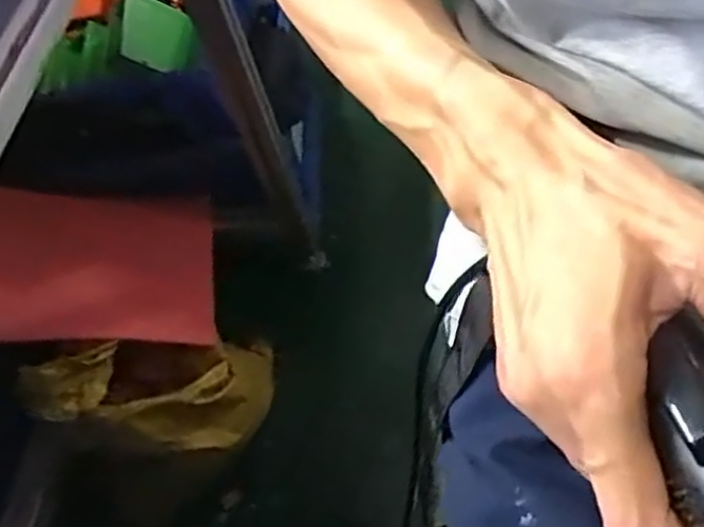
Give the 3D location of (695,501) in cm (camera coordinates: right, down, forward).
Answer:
(8.8, 6.1, 16.9)

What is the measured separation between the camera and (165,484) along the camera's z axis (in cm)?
97.7

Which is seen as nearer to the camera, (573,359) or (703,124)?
(573,359)

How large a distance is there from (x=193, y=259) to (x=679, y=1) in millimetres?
1037

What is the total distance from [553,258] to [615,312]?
1.05 inches

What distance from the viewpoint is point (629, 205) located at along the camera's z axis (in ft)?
0.635

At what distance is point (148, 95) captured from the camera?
1105mm

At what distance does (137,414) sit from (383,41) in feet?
2.314

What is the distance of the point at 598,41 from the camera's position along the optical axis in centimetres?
28.3

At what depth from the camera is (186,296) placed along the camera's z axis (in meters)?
1.191

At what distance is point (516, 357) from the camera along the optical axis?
205mm

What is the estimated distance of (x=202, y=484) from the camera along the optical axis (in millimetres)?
1007

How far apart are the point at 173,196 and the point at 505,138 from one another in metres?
1.002

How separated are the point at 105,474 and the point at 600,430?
854 mm

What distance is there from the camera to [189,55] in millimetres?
1122

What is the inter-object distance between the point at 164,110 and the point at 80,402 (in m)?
0.466

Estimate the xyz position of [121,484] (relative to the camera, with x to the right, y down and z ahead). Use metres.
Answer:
(-0.279, 0.276, 0.936)

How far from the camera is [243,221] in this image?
47.45 inches

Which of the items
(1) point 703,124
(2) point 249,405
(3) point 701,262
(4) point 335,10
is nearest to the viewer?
(3) point 701,262

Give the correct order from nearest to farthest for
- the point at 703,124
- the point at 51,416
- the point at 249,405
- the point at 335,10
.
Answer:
1. the point at 703,124
2. the point at 335,10
3. the point at 51,416
4. the point at 249,405

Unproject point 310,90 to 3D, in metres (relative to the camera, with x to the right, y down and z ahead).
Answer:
(-0.067, -0.311, 1.271)

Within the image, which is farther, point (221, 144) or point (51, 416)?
point (221, 144)

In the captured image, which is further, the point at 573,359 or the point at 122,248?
the point at 122,248
